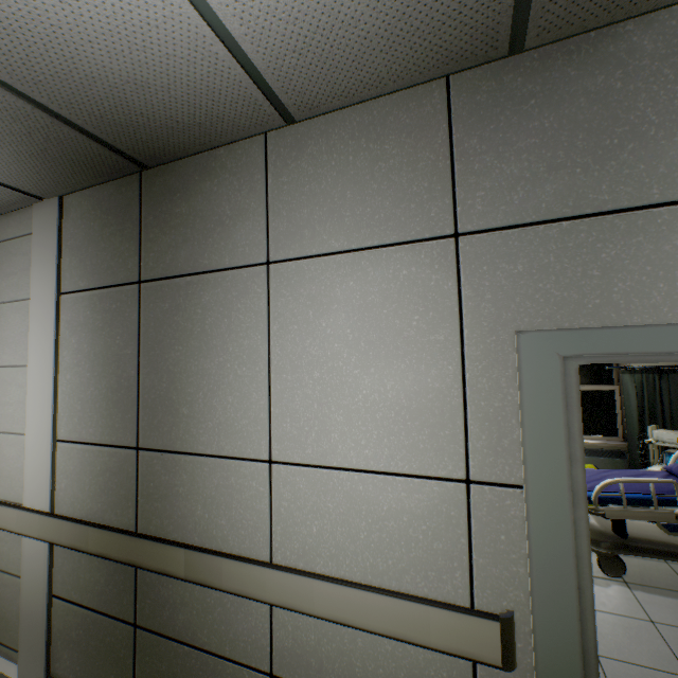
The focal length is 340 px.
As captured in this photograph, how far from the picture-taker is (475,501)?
1.34 metres

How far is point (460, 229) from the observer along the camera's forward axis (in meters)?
1.41

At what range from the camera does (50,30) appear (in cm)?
120

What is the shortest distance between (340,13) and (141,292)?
5.67 feet

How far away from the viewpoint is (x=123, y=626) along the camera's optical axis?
1.99 m

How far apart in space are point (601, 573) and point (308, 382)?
3.72 meters

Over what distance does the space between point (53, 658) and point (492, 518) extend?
116 inches

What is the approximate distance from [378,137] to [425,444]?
1.39m

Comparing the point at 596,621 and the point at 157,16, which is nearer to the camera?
the point at 157,16

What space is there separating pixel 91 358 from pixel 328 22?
2.25 metres

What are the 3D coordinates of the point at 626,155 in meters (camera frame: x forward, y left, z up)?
(1.21, -1.03, 0.66)

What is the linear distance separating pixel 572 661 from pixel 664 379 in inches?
208

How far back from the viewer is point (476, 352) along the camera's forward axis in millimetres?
1362

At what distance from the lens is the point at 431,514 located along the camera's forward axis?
1.39 meters

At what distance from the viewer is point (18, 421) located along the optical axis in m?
2.45

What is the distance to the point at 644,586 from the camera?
3055mm

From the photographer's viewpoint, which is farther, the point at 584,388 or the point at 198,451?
the point at 584,388

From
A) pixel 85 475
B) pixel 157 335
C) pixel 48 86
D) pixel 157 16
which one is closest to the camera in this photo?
pixel 157 16

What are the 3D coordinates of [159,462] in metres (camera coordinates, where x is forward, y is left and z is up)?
(1.95, 1.03, -0.71)

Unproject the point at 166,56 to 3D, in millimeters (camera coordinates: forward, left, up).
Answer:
(1316, 668, 1096)

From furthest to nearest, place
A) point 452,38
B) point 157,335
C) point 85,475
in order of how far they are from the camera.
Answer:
point 85,475
point 157,335
point 452,38

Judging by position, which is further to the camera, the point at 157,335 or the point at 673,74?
the point at 157,335

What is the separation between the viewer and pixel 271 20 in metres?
1.19
